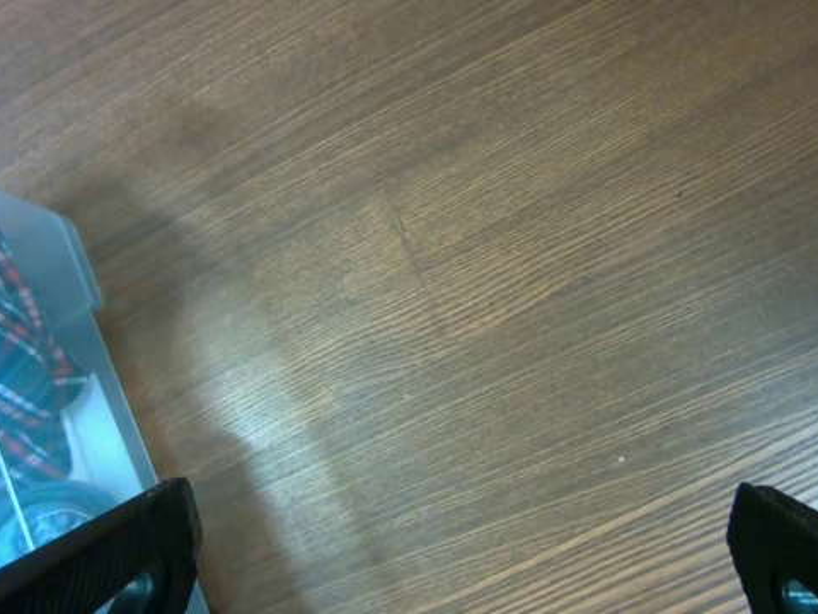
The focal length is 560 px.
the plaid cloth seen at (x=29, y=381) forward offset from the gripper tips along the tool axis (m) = 0.16
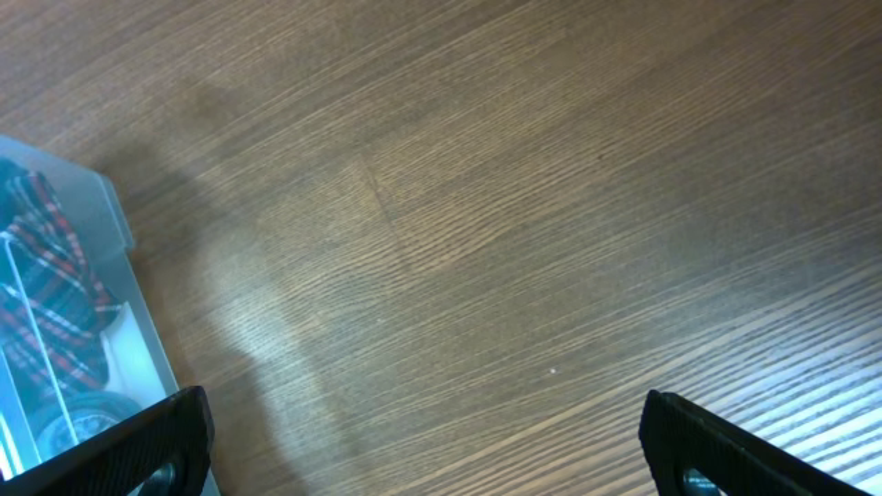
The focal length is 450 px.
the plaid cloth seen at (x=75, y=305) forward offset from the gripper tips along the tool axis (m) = 0.16
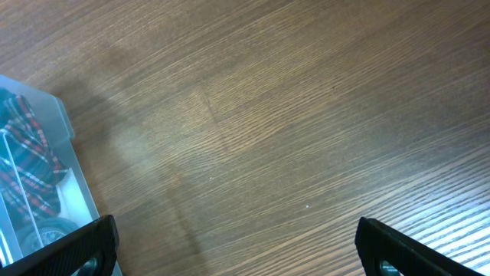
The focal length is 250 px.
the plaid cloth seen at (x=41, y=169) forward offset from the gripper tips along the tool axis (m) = 0.16
